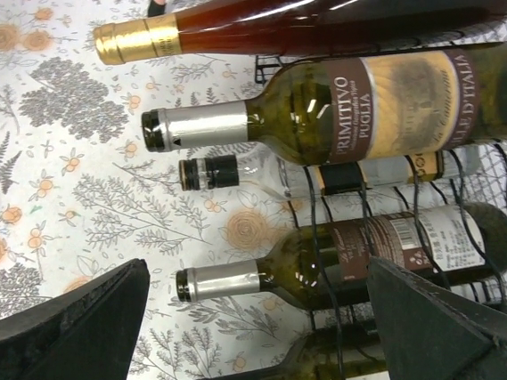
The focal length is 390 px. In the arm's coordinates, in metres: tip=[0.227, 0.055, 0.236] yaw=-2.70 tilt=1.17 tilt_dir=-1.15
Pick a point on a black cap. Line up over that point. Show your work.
Black cap: at (149, 117)
Spot straight below the gripper: (249, 307)
Error right in the image ≈ -0.068 m
Error up in the image ≈ 0.109 m
Image right, in the arm's axes = (cos(yaw), sin(yaw)) = (cos(-2.70), sin(-2.70)) = (-0.904, -0.427)
Image up, in the arm's axes = (-sin(yaw), cos(yaw)) = (0.427, -0.904)
Move = error right × image right + error up × image up = -0.068 × (-0.904, -0.427) + 0.109 × (0.427, -0.904) = (0.108, -0.069) m
Target = tip + move = (0.227, 0.055) + (0.108, -0.069) = (0.335, -0.014) m
Length of the move = √(0.108² + (-0.069)²) = 0.128 m
Lined up before the move (within 0.02 m)? 0.128 ≥ 0.02, so no
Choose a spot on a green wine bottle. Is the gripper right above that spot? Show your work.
Green wine bottle: at (343, 110)
Spot straight below the gripper: (249, 307)
Error right in the image ≈ 0.056 m
Error up in the image ≈ 0.109 m
Image right, in the arm's axes = (cos(yaw), sin(yaw)) = (cos(-2.70), sin(-2.70)) = (-0.904, -0.427)
Image up, in the arm's axes = (-sin(yaw), cos(yaw)) = (0.427, -0.904)
Move = error right × image right + error up × image up = 0.056 × (-0.904, -0.427) + 0.109 × (0.427, -0.904) = (-0.004, -0.122) m
Target = tip + move = (0.227, 0.055) + (-0.004, -0.122) = (0.223, -0.067) m
Length of the move = √((-0.004)² + (-0.122)²) = 0.122 m
Lined up (within 0.02 m)? 0.122 ≥ 0.02, so no
